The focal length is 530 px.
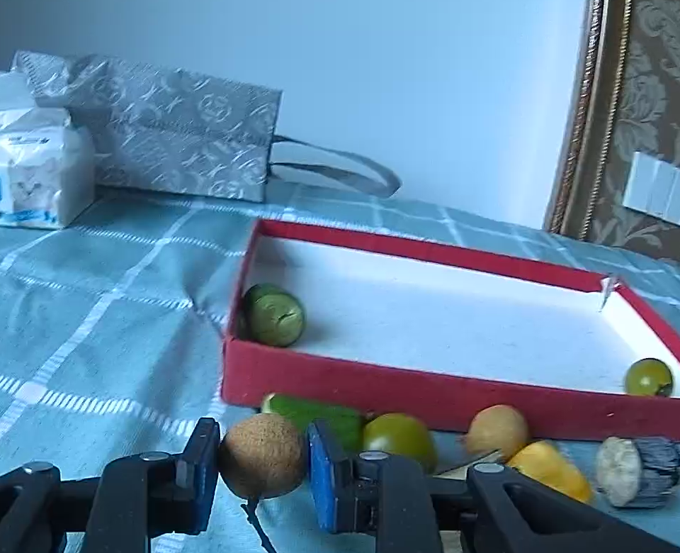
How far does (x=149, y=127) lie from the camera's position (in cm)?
49.5

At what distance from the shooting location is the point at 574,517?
7.8 cm

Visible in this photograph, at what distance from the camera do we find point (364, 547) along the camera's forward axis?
17.5 cm

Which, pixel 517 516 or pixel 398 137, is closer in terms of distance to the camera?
pixel 517 516

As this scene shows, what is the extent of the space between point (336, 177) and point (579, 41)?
0.431 metres

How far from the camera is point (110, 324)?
279 mm

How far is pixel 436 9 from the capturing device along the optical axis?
2.406 ft

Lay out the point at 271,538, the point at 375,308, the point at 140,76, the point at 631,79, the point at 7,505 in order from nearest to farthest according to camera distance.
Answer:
the point at 7,505, the point at 271,538, the point at 375,308, the point at 140,76, the point at 631,79

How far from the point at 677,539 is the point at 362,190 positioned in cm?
54.0

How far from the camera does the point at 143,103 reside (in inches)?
19.11

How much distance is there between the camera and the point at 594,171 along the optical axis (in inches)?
28.87

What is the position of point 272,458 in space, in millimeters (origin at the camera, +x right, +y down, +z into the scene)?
(-16, 45, 125)

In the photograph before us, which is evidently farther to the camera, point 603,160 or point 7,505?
point 603,160

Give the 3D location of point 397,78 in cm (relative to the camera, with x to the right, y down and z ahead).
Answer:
(9.5, -30.2, 77.3)

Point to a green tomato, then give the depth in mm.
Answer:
(649,376), 286 mm

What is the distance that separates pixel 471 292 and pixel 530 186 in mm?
476

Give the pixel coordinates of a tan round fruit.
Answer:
[499, 432]

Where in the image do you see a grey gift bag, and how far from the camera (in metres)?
[170, 137], 0.500 metres

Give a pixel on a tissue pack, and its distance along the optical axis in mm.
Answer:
(10,180), 359 mm

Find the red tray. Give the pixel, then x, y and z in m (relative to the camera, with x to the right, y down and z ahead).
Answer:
(467, 396), at (0.060, 0.054, 0.237)

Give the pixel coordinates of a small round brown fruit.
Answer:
(263, 456)

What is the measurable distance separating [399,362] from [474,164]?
1.969 feet

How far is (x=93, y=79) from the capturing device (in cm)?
46.5
